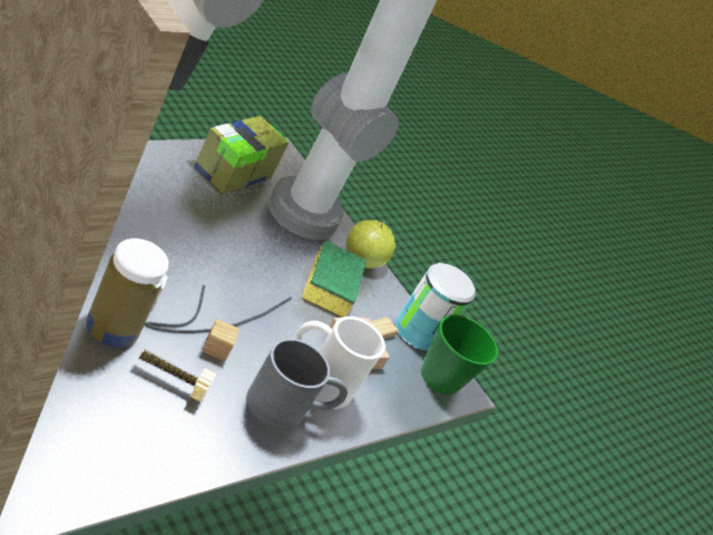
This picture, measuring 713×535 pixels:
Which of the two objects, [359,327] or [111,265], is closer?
[111,265]

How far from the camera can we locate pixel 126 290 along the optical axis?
1122 millimetres

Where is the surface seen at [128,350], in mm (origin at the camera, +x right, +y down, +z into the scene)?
(-272, 99, 1191)

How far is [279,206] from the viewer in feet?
4.916

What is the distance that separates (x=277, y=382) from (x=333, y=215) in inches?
16.62

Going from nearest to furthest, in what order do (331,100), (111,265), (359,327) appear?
1. (111,265)
2. (359,327)
3. (331,100)

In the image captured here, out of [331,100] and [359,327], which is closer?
[359,327]

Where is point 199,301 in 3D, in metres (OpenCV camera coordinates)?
(-0.204, 0.044, 1.304)

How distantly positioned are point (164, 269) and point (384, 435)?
36.2 cm

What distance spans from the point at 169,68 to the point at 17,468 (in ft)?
1.331

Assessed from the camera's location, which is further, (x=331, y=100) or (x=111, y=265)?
(x=331, y=100)

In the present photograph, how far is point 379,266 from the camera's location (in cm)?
151.7

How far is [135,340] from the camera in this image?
1.194 metres

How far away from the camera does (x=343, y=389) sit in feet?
3.984

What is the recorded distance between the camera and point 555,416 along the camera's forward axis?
264.5 centimetres

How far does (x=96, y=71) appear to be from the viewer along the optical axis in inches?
24.59

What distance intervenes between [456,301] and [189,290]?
36.0 centimetres

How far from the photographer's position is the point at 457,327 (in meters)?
1.406

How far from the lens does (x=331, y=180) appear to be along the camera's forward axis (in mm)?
1470

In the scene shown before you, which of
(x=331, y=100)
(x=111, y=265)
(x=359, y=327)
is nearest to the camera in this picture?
(x=111, y=265)

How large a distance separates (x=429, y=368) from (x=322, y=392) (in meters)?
0.188

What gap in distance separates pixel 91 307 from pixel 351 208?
180.1cm

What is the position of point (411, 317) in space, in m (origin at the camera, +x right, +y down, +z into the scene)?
(0.077, 0.070, 1.416)
